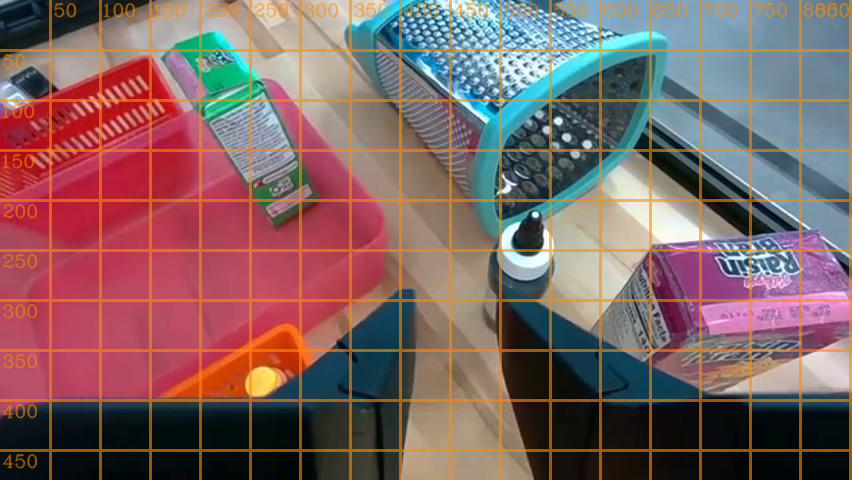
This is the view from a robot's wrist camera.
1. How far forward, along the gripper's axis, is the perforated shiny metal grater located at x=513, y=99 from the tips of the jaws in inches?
Around 6.0 in.
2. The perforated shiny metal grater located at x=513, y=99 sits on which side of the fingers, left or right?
Right.
